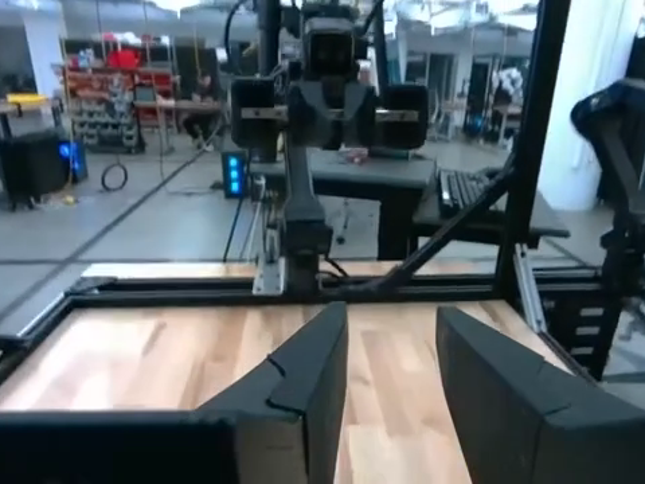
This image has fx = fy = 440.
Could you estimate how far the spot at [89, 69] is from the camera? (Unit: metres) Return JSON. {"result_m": 4.241}
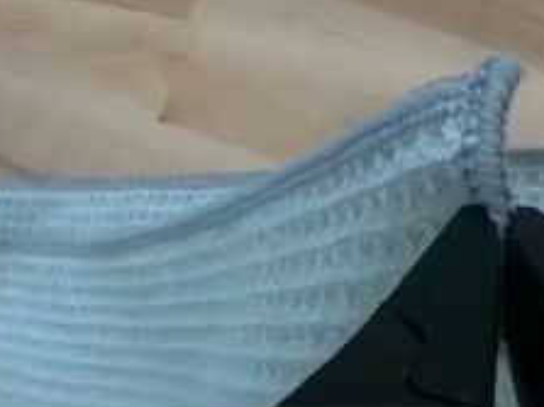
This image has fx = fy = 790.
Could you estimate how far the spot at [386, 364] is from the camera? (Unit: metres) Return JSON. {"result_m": 0.066}
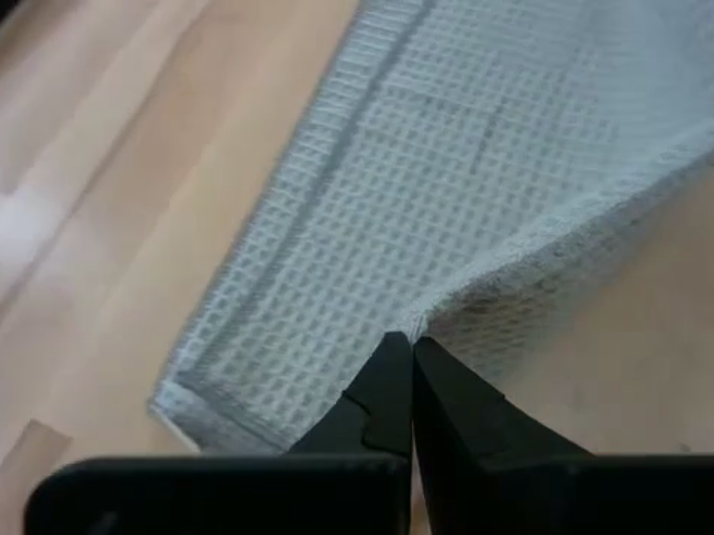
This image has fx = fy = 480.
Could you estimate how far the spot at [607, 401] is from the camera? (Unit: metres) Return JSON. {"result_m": 0.178}
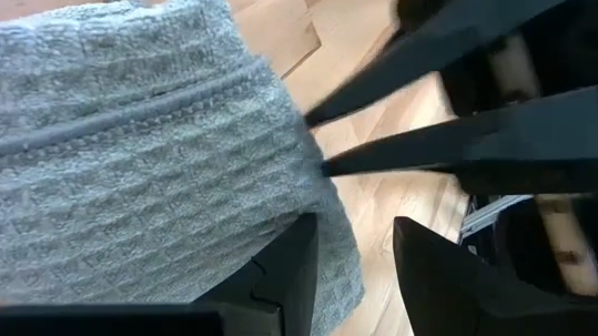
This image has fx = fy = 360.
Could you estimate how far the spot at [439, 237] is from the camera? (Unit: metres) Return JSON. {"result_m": 0.087}
